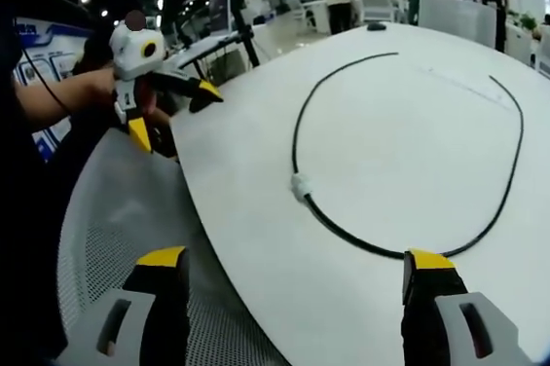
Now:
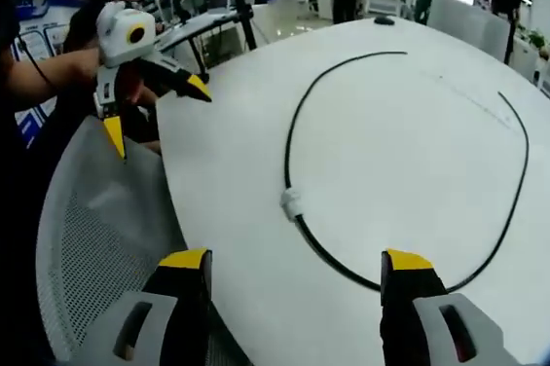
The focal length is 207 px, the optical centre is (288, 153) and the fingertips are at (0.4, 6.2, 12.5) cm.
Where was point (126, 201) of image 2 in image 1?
[147, 210]
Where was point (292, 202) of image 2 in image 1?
[300, 184]
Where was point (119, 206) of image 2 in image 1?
[140, 219]
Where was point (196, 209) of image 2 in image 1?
[214, 204]
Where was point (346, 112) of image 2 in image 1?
[345, 109]
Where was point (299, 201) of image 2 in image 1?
[307, 183]
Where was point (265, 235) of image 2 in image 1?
[277, 215]
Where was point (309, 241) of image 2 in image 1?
[317, 216]
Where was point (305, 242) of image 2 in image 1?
[314, 218]
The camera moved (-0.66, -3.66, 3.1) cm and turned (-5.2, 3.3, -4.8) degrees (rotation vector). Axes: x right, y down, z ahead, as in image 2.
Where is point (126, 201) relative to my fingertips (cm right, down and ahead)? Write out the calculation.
Match in image 1: (147, 210)
Lens distortion: too large to triangulate
Estimated depth ≈ 21.6 cm
Right of the camera ≈ -22.7 cm
Down from the camera ≈ 6.7 cm
From the fingertips = (right, down, depth) - fingertips = (-22.7, 6.7, 21.6) - (0.4, 6.2, 12.5) = (-23.1, 0.5, 9.1) cm
If I closed now, would that point be between the fingertips? no
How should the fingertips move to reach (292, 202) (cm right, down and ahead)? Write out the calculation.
Match in image 1: (300, 184)
Lens distortion: small
Without the rotation = (300, 184) rotated by (5.2, -3.3, 4.8) degrees = (286, 165)
Shift in y = 165 - 202 = -37 px
Pixels from centre = 165 - 153 = 12 px
Depth = (focal length × move down - pixels from centre × move ahead) / shift = (207 × (-3.66) - 12 × 3.1) / (-37) = (-757.62 - 37.2) / (-37) = -794.82 / (-37) = 21.5 cm
Right of the camera ≈ 0.4 cm
Down from the camera ≈ 5.3 cm
From the fingertips = (right, down, depth) - fingertips = (0.4, 5.3, 21.5) - (0.4, 6.2, 12.5) = (0.0, -0.9, 9.0) cm
If I closed now, would that point be between the fingertips? no
